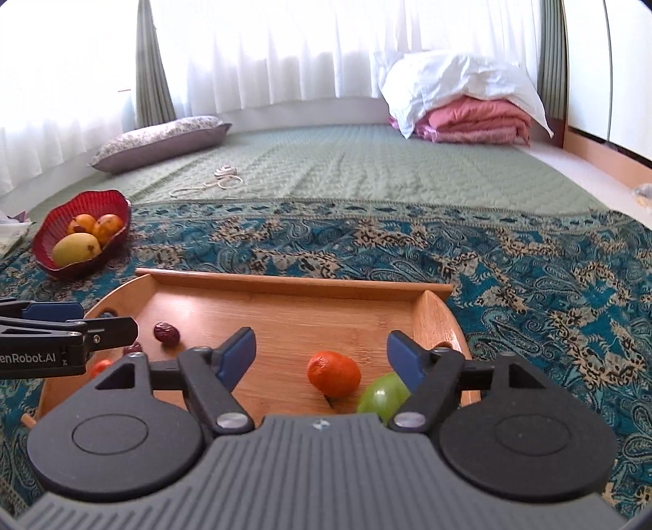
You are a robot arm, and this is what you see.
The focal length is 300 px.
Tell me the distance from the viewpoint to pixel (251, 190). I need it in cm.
approx. 63.3 cm
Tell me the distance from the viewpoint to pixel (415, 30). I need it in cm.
approx. 113.4 cm
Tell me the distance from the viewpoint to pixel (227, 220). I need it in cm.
approx. 50.6 cm
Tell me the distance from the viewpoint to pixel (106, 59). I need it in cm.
approx. 102.2 cm
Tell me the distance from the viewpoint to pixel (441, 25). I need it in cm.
approx. 109.6 cm
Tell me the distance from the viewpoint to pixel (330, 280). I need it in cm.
approx. 31.0 cm
